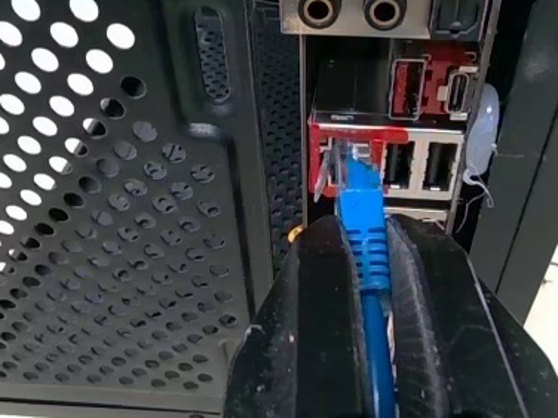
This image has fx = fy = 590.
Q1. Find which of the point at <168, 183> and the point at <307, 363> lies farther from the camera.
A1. point at <168, 183>

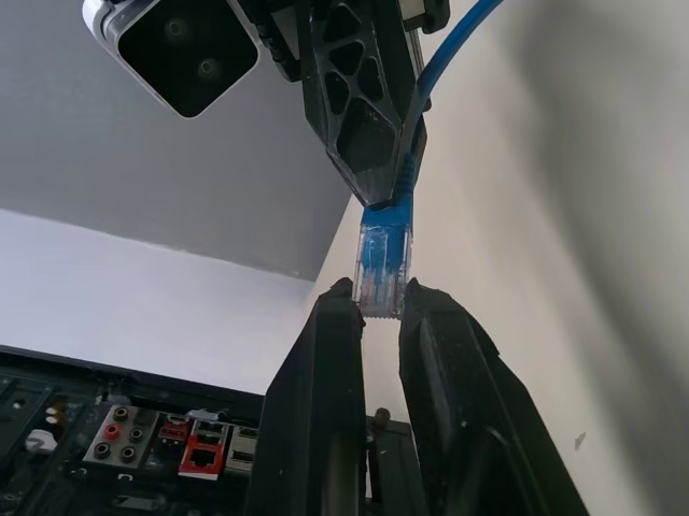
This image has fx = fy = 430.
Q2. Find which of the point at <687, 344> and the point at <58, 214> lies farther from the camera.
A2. point at <58, 214>

